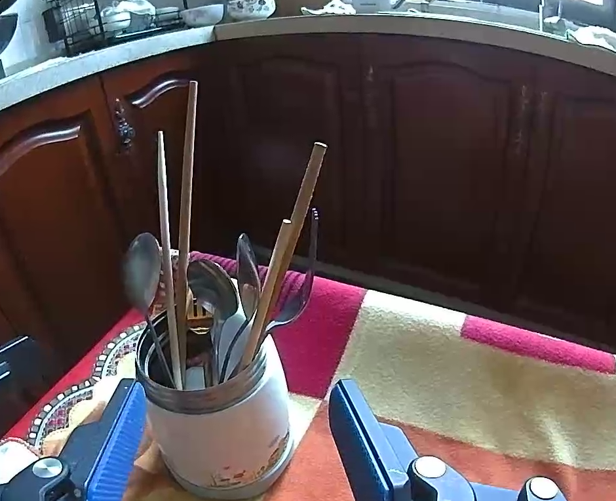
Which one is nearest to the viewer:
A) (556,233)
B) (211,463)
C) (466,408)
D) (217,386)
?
(217,386)

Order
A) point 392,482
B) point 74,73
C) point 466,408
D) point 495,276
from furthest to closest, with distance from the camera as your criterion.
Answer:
point 495,276 → point 74,73 → point 466,408 → point 392,482

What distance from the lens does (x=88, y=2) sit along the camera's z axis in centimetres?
102.0

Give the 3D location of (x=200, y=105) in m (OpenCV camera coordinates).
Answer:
(-0.277, -0.397, 1.023)

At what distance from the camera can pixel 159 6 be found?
1.30 meters

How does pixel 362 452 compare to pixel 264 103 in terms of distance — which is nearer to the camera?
pixel 362 452

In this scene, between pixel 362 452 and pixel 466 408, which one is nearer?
pixel 362 452

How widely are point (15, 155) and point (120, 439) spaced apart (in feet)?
2.36

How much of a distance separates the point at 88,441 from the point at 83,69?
794mm

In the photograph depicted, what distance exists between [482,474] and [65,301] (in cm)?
82.6

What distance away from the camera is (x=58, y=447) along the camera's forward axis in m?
0.28

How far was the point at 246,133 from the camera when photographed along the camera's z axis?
1.11m

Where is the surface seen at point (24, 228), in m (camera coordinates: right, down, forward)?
(-0.527, -0.053, 0.627)

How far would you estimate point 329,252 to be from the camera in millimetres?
1224

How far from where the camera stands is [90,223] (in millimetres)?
779

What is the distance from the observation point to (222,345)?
24.6 centimetres

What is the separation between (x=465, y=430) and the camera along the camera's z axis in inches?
11.54

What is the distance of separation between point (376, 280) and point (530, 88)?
0.70 metres

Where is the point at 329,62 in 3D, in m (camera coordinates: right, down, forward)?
(0.068, -0.450, 0.903)

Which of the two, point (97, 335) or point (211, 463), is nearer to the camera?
point (211, 463)

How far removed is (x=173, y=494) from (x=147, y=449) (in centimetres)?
5.3

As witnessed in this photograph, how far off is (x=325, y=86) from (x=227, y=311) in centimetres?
83.6

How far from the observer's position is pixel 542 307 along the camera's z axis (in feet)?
3.15
